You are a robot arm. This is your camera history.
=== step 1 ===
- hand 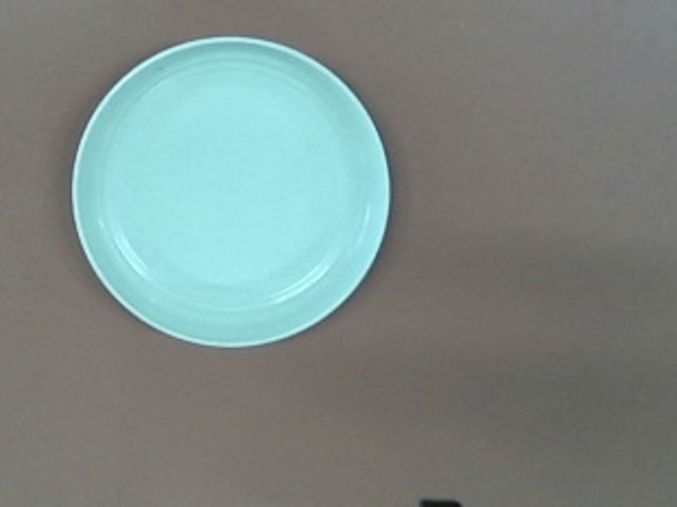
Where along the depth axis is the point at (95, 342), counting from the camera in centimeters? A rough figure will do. 57
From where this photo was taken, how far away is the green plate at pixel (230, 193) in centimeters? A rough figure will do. 55
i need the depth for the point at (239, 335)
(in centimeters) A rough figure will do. 56
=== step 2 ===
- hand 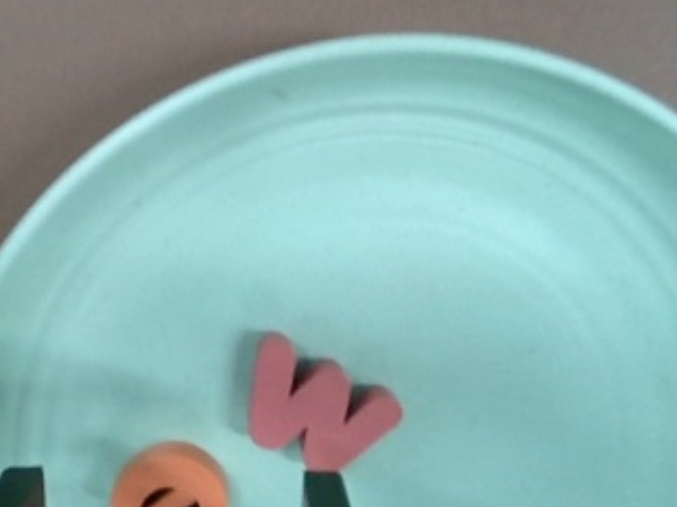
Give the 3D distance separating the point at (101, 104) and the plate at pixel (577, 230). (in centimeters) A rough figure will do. 11
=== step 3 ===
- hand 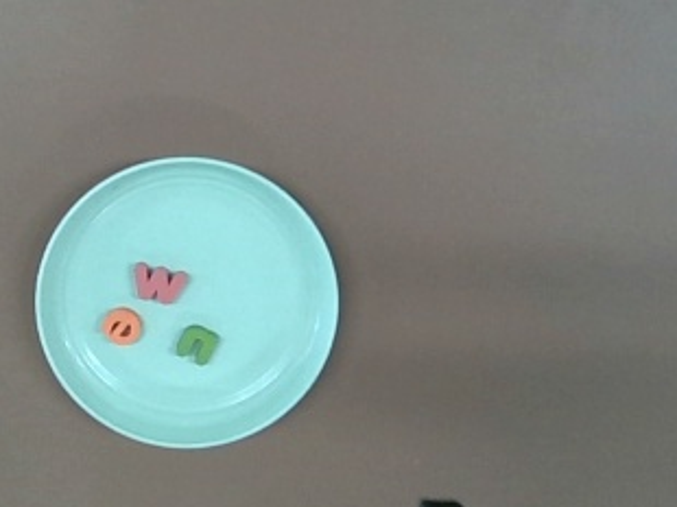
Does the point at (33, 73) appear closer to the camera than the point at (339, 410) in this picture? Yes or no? Yes.
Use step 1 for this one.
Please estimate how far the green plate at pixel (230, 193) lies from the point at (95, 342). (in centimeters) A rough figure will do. 14
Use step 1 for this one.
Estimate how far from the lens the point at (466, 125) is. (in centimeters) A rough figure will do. 55
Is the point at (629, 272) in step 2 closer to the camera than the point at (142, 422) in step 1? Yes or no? Yes.
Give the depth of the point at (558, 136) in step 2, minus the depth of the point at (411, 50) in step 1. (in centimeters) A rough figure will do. -35
